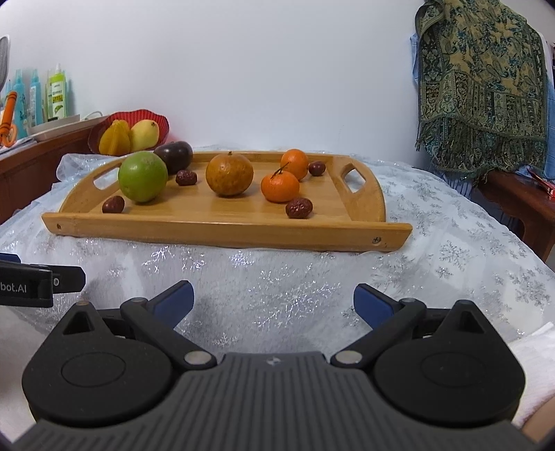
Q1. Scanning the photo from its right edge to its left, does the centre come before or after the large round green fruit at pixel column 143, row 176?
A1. before

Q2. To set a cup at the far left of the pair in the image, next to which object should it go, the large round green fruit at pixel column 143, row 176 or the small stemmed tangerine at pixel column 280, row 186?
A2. the large round green fruit

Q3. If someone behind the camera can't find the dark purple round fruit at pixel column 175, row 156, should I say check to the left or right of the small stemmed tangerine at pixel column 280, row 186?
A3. left

